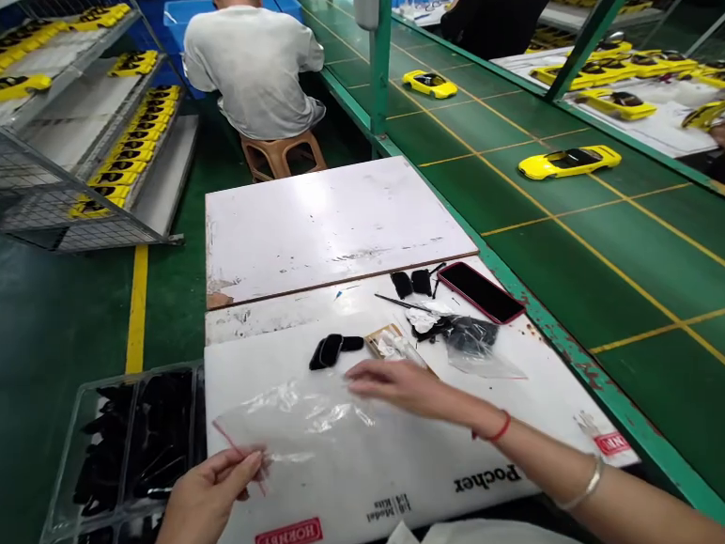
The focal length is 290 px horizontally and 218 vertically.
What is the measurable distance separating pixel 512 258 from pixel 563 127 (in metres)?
0.717

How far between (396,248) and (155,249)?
5.253 feet

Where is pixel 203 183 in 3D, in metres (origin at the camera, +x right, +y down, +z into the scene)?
(-1.051, -0.775, 1.765)

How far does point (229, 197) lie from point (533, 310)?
0.810m

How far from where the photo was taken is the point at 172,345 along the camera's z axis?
1.305 metres

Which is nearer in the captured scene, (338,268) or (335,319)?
(335,319)

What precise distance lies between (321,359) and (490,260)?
451 mm

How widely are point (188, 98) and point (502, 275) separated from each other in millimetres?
2681

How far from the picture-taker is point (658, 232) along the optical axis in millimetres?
736

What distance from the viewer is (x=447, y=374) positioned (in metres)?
0.530

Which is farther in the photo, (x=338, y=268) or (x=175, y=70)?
(x=175, y=70)

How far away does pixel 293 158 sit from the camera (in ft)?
5.627

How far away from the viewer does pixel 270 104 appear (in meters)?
1.111

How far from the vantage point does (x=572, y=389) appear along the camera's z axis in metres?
0.550

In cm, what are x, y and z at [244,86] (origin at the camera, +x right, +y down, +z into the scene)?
(-46.0, -96.0, 100.2)

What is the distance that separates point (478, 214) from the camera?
747 millimetres

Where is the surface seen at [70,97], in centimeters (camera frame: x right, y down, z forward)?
(-151.3, -119.6, 126.3)

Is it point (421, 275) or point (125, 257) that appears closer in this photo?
point (421, 275)

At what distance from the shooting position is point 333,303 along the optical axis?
61.1 centimetres

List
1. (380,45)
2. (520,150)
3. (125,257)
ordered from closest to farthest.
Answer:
(380,45) < (520,150) < (125,257)

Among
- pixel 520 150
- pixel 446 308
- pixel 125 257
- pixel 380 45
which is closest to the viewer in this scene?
pixel 446 308

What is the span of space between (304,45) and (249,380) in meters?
1.523

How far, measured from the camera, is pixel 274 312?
23.56 inches
